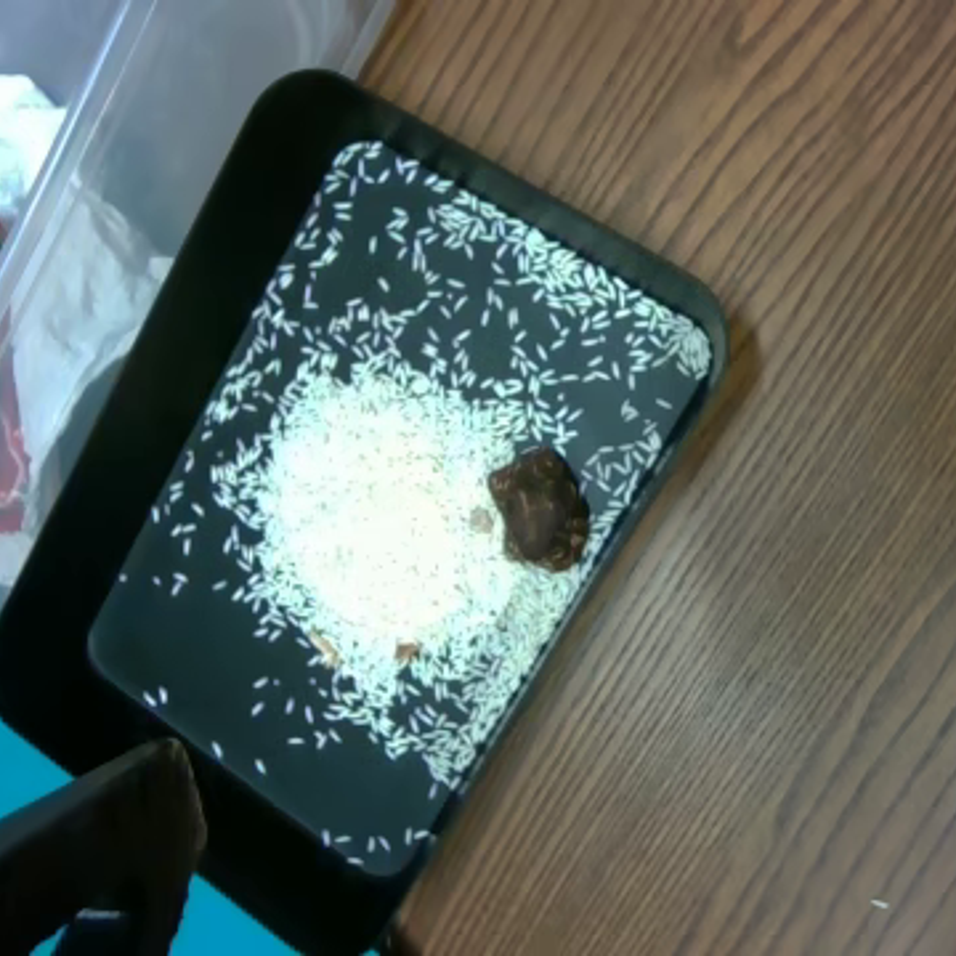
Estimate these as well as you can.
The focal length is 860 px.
Question: Tool tip moves 32 centimetres along its heading. Still short of the black tray at (x=78, y=705) afterwards? Write 1 for yes and 0 for no.
Answer: 0

Question: How big is the sideways gap from the hand to the black tray at (x=78, y=705), and which way? Use cm.
Answer: My estimate is 21.5 centimetres left.

